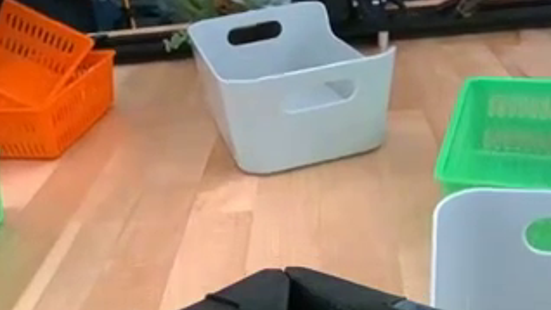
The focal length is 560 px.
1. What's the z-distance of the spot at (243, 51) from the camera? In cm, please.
Approximately 60.8 centimetres
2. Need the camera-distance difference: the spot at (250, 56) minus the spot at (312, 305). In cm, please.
Approximately 52.7 centimetres
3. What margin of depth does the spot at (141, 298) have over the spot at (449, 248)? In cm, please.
Approximately 7.8 centimetres
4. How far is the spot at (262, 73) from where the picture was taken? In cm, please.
Approximately 61.7 centimetres
